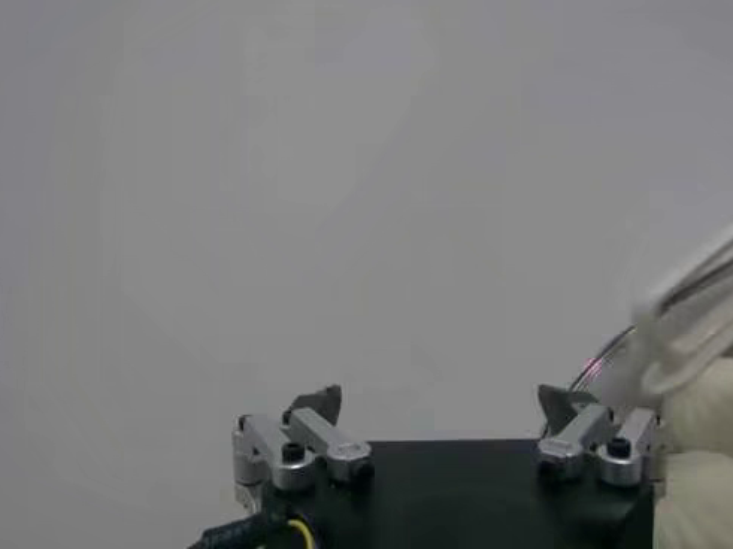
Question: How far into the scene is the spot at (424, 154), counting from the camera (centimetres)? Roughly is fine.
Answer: 60 centimetres.

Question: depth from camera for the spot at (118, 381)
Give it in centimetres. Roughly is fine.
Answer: 64 centimetres.

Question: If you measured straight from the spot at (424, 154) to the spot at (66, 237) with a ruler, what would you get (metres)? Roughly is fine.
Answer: 0.46 metres.

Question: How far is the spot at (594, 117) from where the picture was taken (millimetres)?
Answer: 584 millimetres.

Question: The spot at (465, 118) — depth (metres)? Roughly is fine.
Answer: 0.60 metres.

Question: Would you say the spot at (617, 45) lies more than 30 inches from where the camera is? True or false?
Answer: False.

